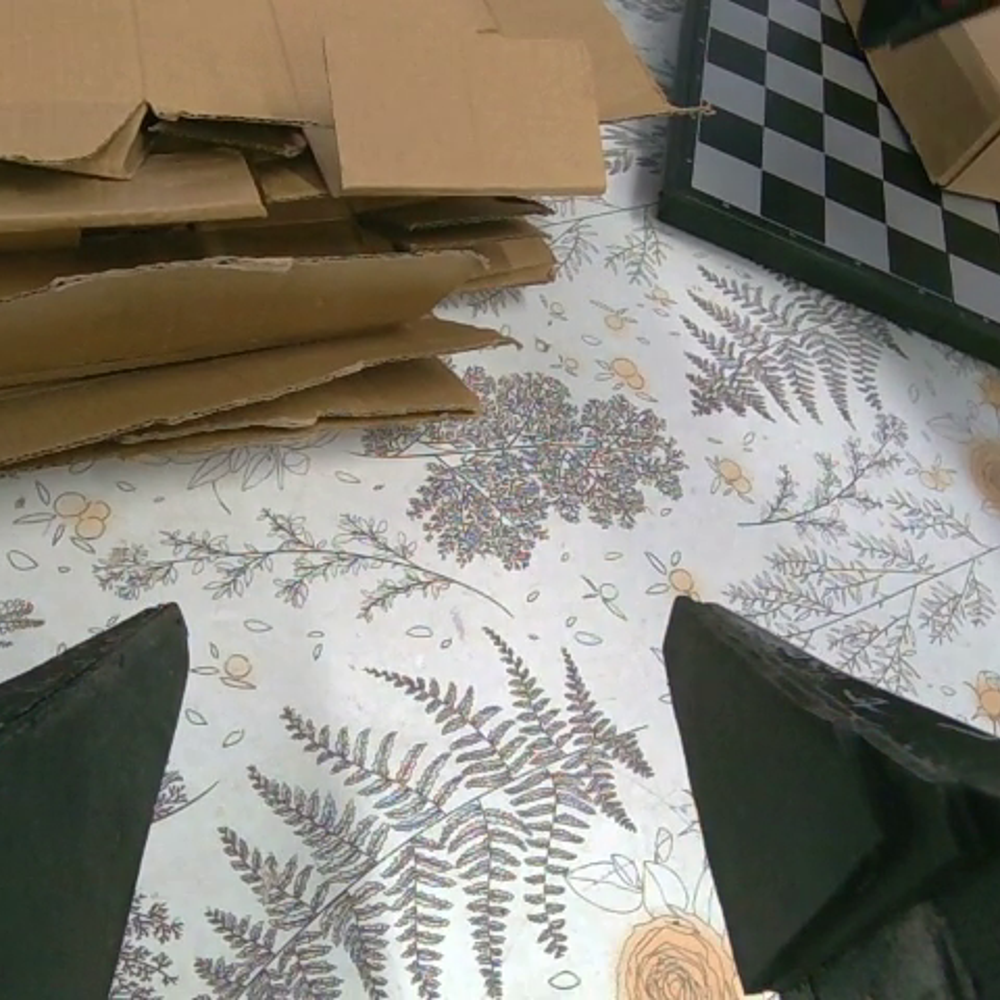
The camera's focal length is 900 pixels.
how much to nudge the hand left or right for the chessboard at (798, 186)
My estimate is 0.179 meters to the right.
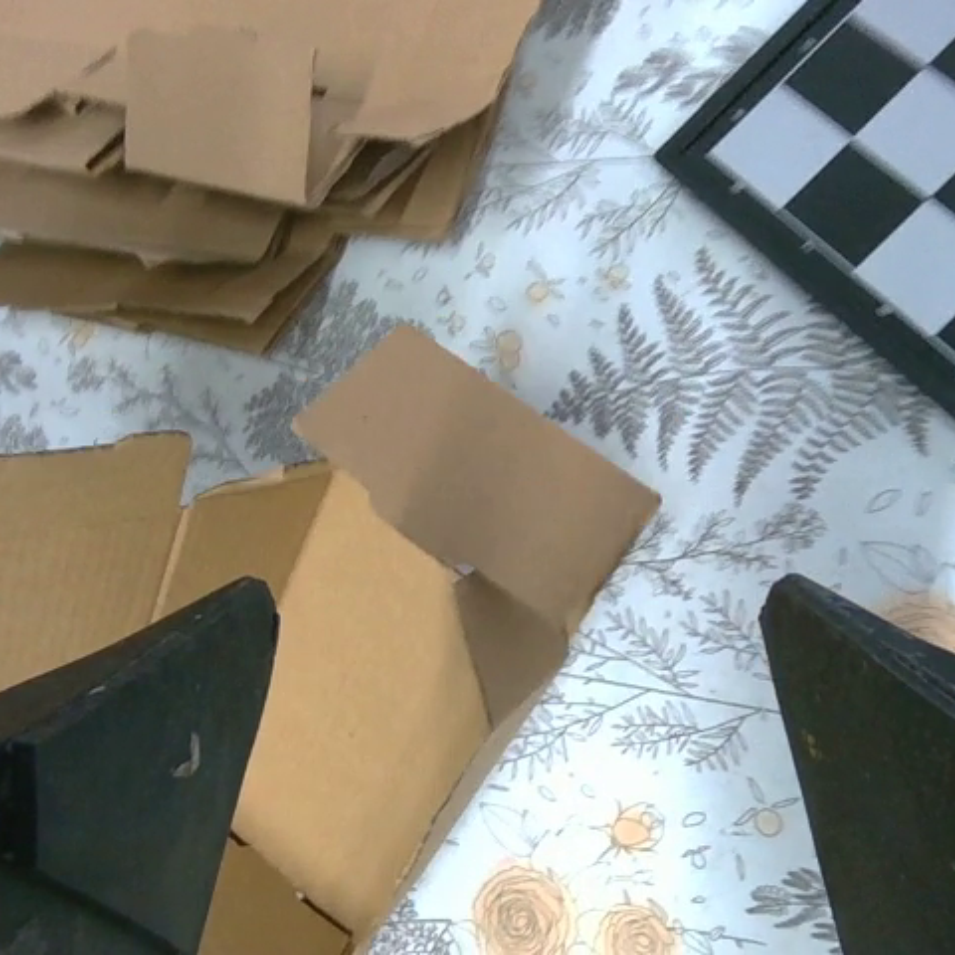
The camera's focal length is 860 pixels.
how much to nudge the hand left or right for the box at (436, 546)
My estimate is 0.020 meters to the left.
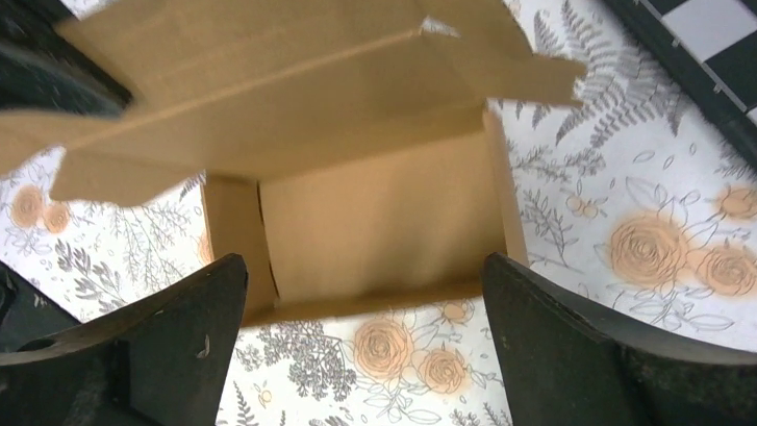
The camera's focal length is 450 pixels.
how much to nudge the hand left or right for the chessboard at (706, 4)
My estimate is 0.199 meters to the right.
